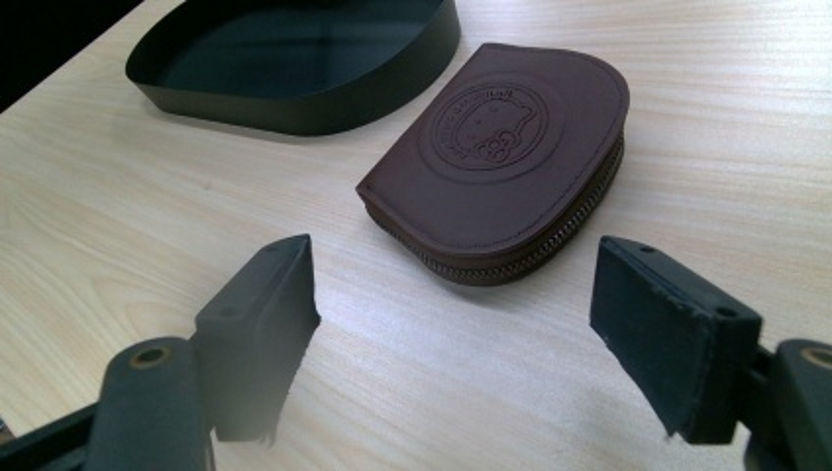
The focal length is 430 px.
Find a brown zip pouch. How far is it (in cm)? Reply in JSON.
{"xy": [483, 189], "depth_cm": 15.9}
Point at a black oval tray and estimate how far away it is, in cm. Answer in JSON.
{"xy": [295, 67], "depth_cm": 31.4}
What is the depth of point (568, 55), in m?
0.181
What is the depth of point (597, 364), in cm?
13.9
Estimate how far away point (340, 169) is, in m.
0.234
